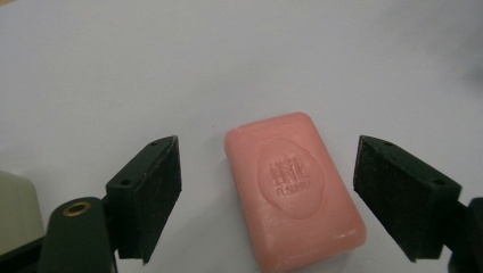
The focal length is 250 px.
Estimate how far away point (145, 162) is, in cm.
7.8
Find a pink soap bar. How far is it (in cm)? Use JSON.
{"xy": [305, 224], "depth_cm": 11.3}
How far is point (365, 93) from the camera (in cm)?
18.4
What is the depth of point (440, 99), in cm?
17.9
